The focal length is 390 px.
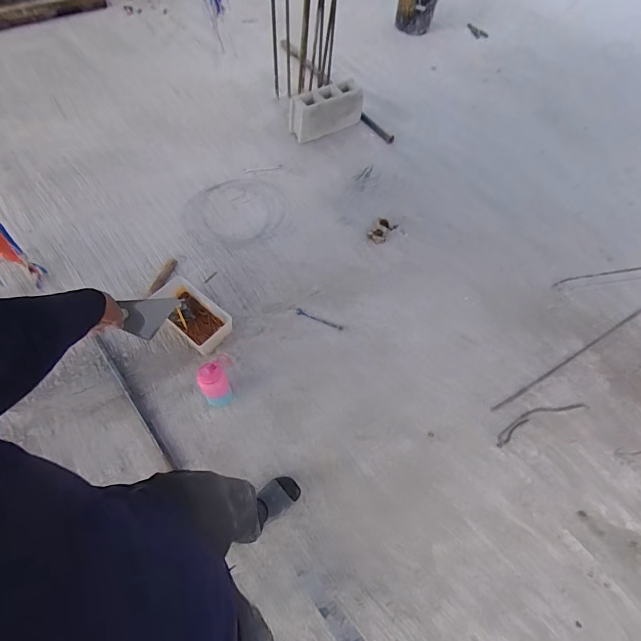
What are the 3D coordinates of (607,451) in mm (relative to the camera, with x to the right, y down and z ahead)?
(986, 450, 1328)

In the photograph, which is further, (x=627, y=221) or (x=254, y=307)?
(x=627, y=221)

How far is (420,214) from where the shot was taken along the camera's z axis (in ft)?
6.019

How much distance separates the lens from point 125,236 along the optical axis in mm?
1638

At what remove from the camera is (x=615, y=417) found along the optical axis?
1.396 m

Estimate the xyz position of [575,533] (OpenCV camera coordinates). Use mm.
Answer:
(796, 664, 1205)

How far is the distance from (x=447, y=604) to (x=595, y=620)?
0.426 metres

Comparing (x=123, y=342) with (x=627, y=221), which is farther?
(x=627, y=221)

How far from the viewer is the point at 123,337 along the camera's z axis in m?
1.381

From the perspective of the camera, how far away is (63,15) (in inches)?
79.93

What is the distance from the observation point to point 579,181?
202.7cm

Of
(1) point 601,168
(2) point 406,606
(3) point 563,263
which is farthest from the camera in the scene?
(1) point 601,168

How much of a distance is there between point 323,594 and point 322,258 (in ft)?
3.907

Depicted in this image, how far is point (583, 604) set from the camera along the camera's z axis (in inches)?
44.35

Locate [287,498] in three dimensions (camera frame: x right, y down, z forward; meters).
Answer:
(-0.103, 0.552, 1.195)

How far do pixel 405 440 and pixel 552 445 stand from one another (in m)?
0.511

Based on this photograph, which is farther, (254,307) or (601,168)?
(601,168)

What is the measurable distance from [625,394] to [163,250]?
6.194 ft

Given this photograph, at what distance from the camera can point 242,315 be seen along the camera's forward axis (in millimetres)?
1519

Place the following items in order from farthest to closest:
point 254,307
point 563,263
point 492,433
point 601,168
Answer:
point 601,168 → point 563,263 → point 254,307 → point 492,433

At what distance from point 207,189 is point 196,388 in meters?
0.982

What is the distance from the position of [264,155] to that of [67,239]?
94.2 centimetres

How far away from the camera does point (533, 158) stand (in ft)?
6.838
